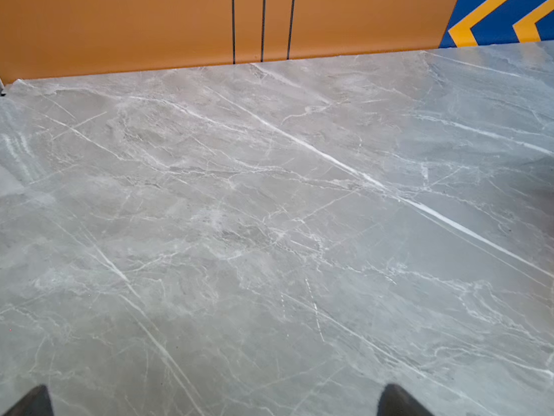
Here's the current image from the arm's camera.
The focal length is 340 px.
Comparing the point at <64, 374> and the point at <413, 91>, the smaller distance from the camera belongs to the point at <64, 374>.
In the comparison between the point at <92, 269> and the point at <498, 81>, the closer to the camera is the point at <92, 269>.
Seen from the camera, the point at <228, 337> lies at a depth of 20.7 cm.
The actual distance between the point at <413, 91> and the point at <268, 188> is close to 21.4 cm.
